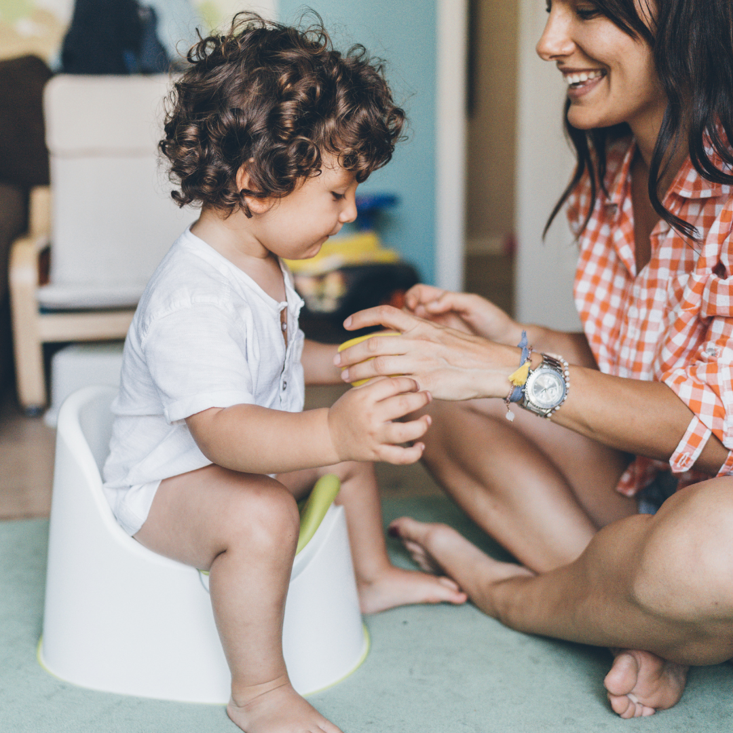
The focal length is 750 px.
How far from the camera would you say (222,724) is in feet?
2.76

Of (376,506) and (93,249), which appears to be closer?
(376,506)

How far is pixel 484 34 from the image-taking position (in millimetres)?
4688

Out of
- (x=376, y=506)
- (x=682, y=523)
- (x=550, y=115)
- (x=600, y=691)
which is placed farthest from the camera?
(x=550, y=115)

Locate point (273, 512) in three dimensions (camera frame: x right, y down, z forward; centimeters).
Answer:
(-10, 16, 80)

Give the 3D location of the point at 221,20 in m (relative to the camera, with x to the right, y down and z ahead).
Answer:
(-0.53, -1.27, 2.74)

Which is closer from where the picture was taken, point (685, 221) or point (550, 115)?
point (685, 221)

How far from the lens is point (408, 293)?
3.66 feet

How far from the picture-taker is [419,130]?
294 centimetres

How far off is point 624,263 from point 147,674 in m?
0.84

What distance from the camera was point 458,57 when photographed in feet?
9.24

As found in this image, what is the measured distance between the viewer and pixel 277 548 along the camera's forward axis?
795 mm

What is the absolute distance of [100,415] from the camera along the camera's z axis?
1.07m

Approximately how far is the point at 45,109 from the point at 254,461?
2.10 metres

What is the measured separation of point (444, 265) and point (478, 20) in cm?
245

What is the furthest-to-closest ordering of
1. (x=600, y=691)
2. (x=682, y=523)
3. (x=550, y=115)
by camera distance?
(x=550, y=115) > (x=600, y=691) > (x=682, y=523)

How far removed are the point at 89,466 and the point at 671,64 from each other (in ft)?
2.72

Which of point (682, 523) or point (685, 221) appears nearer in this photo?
point (682, 523)

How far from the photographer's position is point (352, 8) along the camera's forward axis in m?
2.78

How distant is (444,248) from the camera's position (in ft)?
9.88

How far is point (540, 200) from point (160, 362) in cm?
190

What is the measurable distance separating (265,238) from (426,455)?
1.52 feet

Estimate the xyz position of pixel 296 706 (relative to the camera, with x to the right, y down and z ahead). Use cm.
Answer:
(-8, 37, 81)
